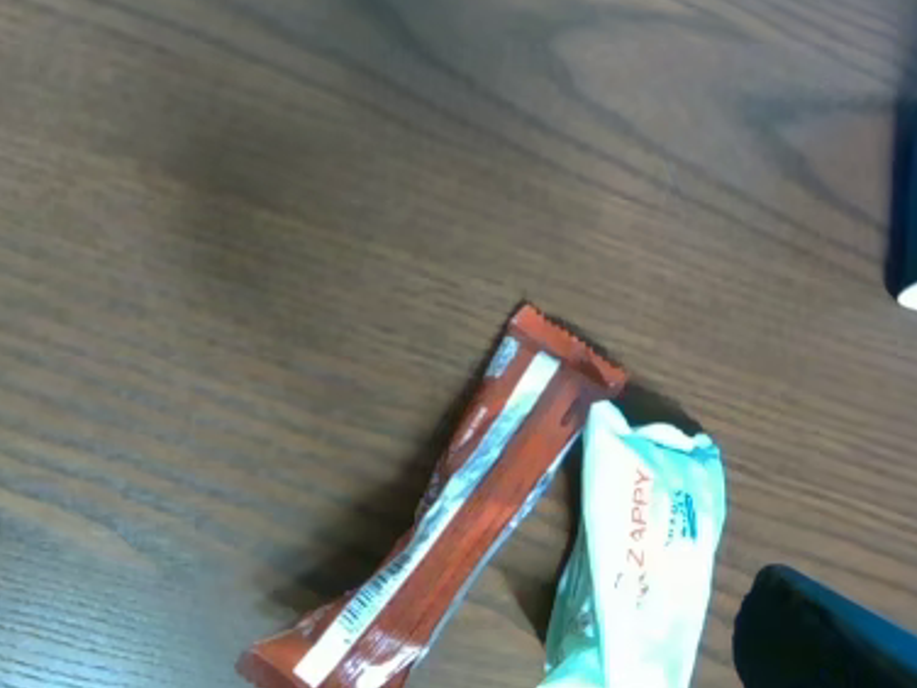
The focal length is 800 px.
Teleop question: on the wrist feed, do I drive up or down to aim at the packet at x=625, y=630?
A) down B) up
A
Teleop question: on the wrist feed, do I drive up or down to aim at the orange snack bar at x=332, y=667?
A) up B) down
B
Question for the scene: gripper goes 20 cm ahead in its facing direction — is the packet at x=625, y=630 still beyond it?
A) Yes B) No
B
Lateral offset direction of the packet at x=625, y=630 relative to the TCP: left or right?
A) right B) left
A
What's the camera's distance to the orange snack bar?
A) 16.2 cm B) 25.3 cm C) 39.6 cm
B
